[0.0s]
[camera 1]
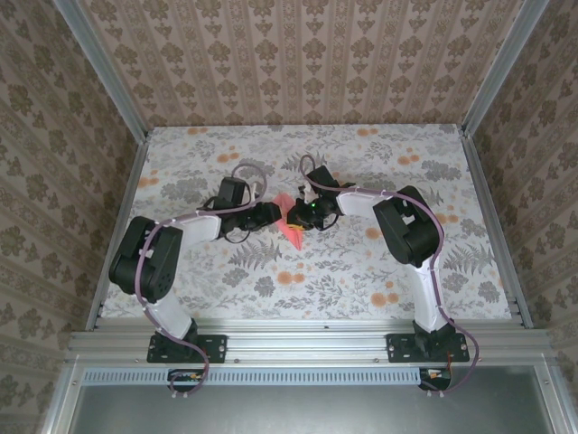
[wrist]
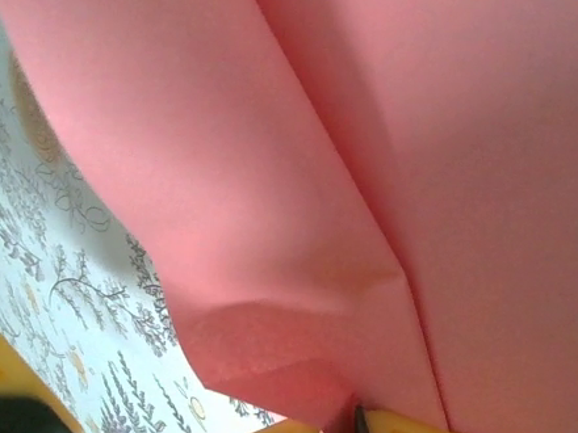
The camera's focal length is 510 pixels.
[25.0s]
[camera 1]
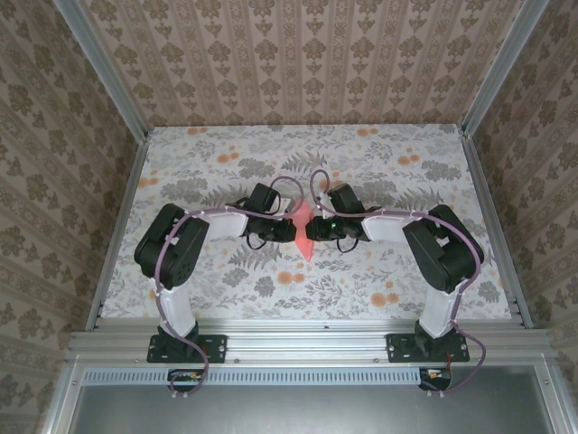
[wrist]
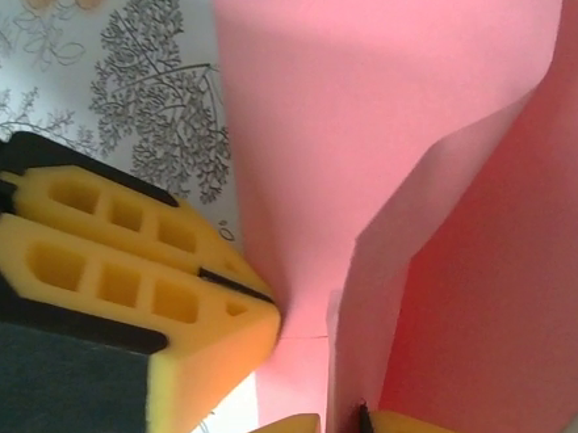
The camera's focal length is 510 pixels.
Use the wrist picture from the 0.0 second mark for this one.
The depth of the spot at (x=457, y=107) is 6.2 cm.
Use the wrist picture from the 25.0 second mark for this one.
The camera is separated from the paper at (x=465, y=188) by 9.8 cm.
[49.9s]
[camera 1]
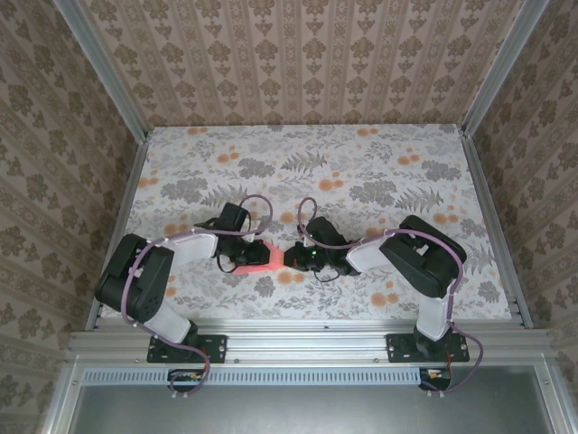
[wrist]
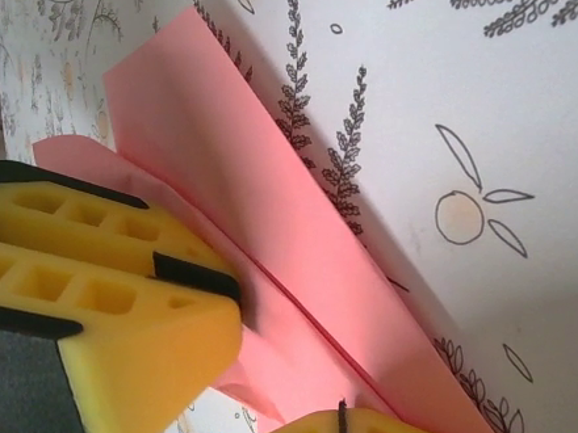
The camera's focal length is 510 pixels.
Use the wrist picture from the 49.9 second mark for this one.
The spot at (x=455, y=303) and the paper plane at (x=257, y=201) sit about 5.1 cm from each other.
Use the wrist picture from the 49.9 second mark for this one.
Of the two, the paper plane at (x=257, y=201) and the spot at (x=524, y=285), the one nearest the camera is the spot at (x=524, y=285).
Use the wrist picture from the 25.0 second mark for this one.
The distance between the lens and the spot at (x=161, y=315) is 11.1 cm.
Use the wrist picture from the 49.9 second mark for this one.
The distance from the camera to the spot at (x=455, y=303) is 7.4 cm.
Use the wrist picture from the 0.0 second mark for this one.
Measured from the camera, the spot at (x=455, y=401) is 7.4 cm away.
